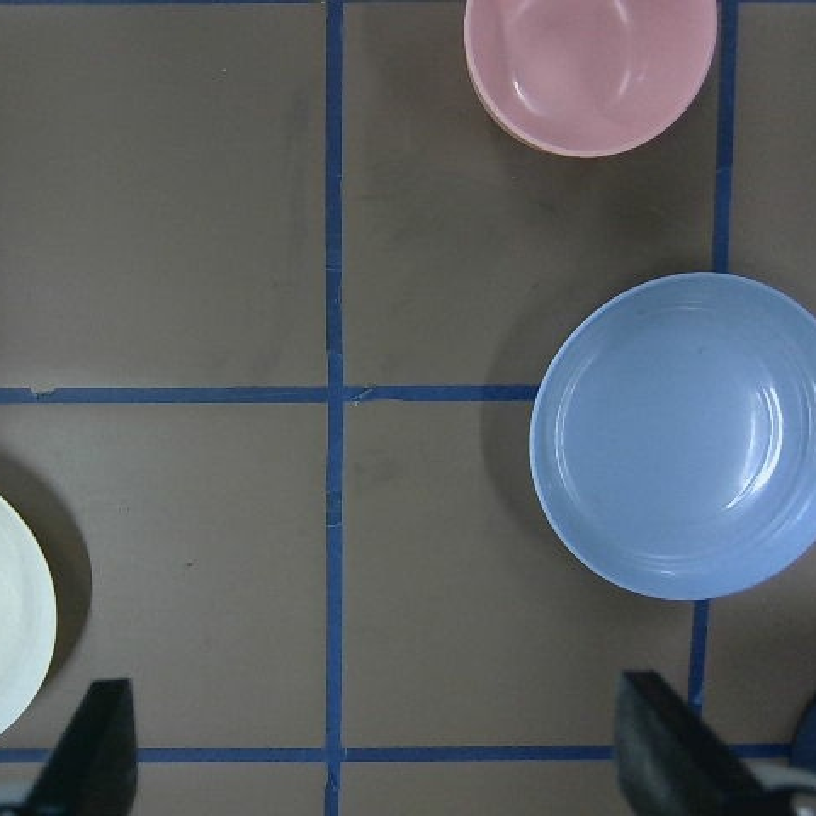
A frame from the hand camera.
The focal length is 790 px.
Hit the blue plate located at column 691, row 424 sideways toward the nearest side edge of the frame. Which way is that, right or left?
right
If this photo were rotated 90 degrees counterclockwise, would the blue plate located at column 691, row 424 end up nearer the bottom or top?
top
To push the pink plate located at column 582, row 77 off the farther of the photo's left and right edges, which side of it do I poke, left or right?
right
